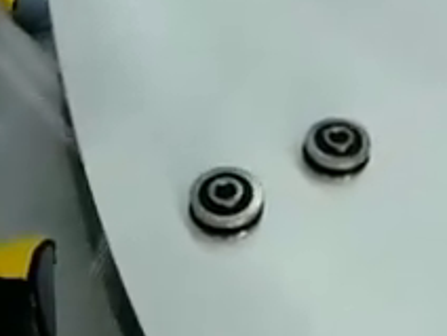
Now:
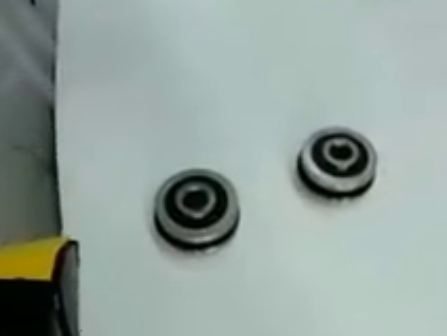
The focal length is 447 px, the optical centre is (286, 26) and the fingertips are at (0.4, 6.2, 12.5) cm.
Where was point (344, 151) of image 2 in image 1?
[342, 136]
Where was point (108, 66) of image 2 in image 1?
[115, 85]
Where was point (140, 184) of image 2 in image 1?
[172, 183]
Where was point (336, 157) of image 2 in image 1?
[335, 141]
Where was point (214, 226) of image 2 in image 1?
[243, 212]
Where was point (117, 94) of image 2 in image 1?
[128, 109]
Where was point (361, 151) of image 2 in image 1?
[356, 135]
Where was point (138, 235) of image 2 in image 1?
[175, 229]
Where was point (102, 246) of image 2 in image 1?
[144, 242]
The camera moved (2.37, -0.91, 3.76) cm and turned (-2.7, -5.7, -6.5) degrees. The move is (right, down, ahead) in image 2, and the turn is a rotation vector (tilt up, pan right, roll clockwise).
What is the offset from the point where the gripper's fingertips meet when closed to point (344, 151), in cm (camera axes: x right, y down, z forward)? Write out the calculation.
Match in image 1: (342, 136)
Lens distortion: small
With the camera's turn undone = (342, 136) rotated by (2.7, 5.7, 6.5) degrees = (375, 124)
Parallax in x = 375 - 344 = 31 px
Pixels from centre = 375 - 286 = 89 px
Depth = (focal length · move right - pixels from centre · move ahead) / parallax = (447 · 2.37 - 89 · 3.76) / 31 = (1059.39 - 334.64) / 31 = 724.75 / 31 = 23.4 cm
Right of the camera ≈ 3.2 cm
Down from the camera ≈ 6.8 cm
From the fingertips = (right, down, depth) - fingertips = (3.2, 6.8, 23.4) - (0.4, 6.2, 12.5) = (2.8, 0.6, 10.9) cm
Between the fingers? no
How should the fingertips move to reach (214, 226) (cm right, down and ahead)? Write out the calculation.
Match in image 1: (243, 212)
Lens distortion: large, but it mostly cancels out here
With the camera's turn undone = (243, 212) rotated by (2.7, 5.7, 6.5) degrees = (269, 183)
Parallax in x = 269 - 214 = 55 px
Pixels from centre = 269 - 286 = -17 px
Depth = (focal length · move right - pixels from centre · move ahead) / parallax = (447 · 2.37 - (-17) · 3.76) / 55 = (1059.39 - (-63.92)) / 55 = 1123.31 / 55 = 20.4 cm
Right of the camera ≈ -3.6 cm
Down from the camera ≈ 9.9 cm
From the fingertips = (right, down, depth) - fingertips = (-3.6, 9.9, 20.4) - (0.4, 6.2, 12.5) = (-4.0, 3.7, 7.9) cm
Between the fingers? no
